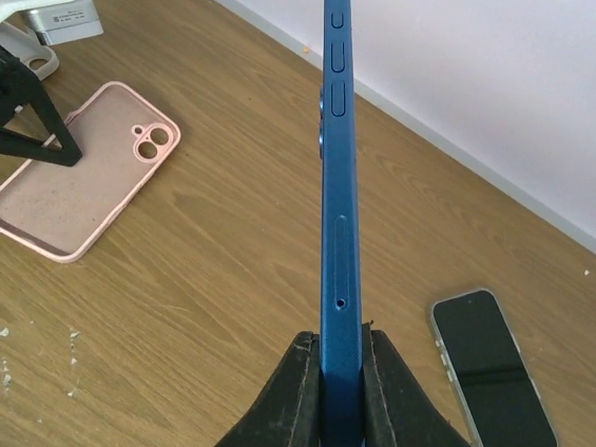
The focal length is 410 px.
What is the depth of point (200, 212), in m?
0.365
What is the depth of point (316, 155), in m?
0.425
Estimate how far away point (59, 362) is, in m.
0.288
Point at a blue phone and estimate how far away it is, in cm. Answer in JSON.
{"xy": [341, 431], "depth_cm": 7.4}
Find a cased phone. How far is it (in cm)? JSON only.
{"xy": [498, 395], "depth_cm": 35.0}
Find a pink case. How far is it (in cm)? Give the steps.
Location: (57, 208)
Opposite edges: (22, 243), (146, 101)
Span in the image = √((146 − 22)² + (243 − 101)²) = 189 px
Actual span ≈ 16.3 cm
Distance = focal length × actual span ÷ span in the image = 410 × 16.3 ÷ 189 = 35.4 cm
